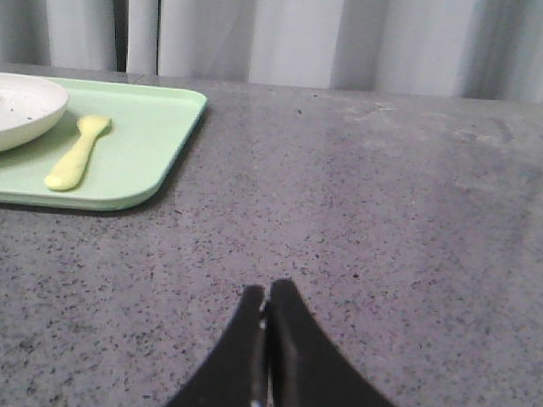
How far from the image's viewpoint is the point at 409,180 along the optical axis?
398 mm

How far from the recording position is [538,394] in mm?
214

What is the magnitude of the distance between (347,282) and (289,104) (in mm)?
337

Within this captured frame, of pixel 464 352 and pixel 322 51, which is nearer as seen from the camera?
pixel 464 352

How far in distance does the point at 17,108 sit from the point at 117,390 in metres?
0.374

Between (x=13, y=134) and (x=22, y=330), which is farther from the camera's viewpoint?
(x=13, y=134)

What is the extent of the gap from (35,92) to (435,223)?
0.393 meters

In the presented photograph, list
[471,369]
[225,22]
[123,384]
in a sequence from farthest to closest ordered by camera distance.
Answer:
[225,22]
[471,369]
[123,384]

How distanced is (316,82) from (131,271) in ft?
1.450

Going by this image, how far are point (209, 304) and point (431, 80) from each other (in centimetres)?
49.6

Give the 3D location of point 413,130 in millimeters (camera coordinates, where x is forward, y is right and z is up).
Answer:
(512, 146, 75)

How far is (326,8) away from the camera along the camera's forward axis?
1.947ft

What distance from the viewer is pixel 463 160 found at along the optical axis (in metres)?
0.444

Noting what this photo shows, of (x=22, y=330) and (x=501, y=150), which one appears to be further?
(x=501, y=150)

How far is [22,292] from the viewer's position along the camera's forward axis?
0.248m

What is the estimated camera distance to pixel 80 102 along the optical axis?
0.515 metres

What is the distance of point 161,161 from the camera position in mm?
393

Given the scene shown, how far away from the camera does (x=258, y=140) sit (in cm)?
45.6

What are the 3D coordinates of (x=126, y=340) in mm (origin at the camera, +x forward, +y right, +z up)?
(224, -65, -61)

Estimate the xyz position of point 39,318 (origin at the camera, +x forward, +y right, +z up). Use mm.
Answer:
(232, -107, -53)

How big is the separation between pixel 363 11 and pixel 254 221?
1.255ft

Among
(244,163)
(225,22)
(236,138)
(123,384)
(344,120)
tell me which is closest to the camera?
(123,384)

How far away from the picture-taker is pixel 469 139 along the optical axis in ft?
1.633
